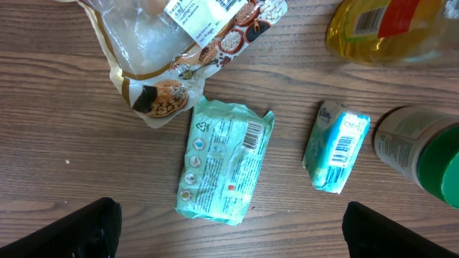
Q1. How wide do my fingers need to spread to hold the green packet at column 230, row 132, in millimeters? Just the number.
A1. 74

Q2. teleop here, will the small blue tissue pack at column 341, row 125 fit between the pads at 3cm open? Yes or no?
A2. no

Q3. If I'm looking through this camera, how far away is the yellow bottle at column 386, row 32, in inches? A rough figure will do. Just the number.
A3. 5

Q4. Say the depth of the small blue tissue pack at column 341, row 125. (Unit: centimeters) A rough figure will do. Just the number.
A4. 19

